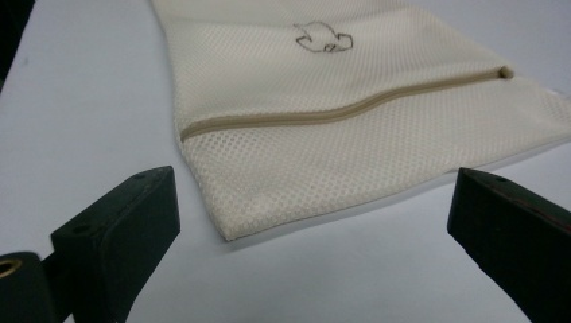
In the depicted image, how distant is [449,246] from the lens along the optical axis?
7.33 inches

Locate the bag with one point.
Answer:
(323, 135)

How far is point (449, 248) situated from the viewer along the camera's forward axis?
0.185 meters

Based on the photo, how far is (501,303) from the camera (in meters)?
0.164
